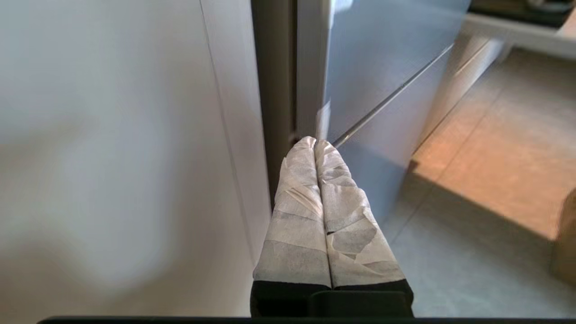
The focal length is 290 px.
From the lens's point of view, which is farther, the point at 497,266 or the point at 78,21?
the point at 497,266

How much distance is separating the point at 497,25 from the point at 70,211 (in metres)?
0.97

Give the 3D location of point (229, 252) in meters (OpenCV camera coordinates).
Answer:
(-0.107, 0.165, 0.565)

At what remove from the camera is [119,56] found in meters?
0.26

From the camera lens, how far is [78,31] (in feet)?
0.74

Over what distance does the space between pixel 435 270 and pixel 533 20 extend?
2.917 ft

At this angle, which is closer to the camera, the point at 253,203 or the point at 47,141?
the point at 47,141

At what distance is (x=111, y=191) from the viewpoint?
1.024ft

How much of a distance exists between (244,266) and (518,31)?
0.87 meters

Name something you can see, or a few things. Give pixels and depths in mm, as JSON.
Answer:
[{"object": "white cabinet", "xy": [112, 158], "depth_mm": 295}]

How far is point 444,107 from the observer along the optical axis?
156.8cm

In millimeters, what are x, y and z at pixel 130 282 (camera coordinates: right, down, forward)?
(-208, 157, 396)

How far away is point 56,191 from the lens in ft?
0.88

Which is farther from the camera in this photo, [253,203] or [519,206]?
[519,206]

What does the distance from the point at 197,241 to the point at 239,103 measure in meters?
0.23

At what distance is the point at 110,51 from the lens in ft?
0.82

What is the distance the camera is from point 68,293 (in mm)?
330

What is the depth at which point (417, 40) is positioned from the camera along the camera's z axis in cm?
56.9
